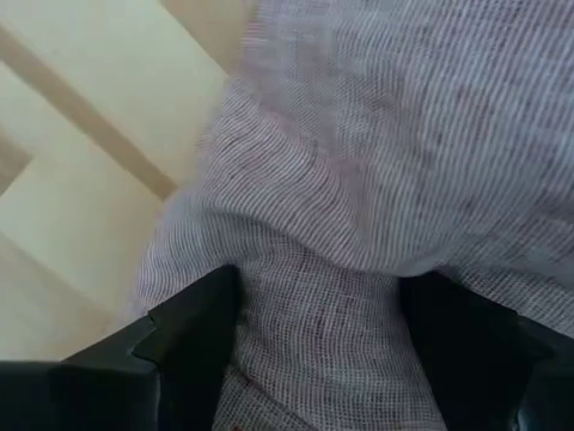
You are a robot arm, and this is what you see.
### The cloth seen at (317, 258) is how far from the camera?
0.097 m

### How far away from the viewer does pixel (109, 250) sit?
0.128 m

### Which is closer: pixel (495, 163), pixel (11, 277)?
pixel (495, 163)

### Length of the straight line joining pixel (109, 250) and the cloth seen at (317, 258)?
0.074 m

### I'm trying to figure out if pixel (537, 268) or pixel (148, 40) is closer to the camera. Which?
pixel (537, 268)

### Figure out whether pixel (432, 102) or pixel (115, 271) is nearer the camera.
pixel (432, 102)

